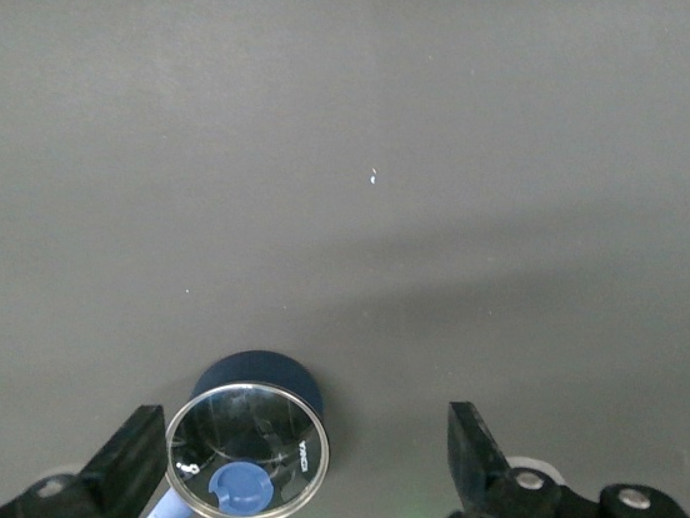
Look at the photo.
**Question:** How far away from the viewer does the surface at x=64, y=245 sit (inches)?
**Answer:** 20.3 in.

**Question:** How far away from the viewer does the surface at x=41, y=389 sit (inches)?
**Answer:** 21.9 in.

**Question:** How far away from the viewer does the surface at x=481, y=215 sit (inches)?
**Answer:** 21.3 in.

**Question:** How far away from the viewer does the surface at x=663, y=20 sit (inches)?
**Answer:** 19.7 in.

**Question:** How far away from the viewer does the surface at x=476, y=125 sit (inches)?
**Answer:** 20.2 in.

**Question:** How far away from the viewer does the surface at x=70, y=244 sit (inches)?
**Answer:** 20.3 in.

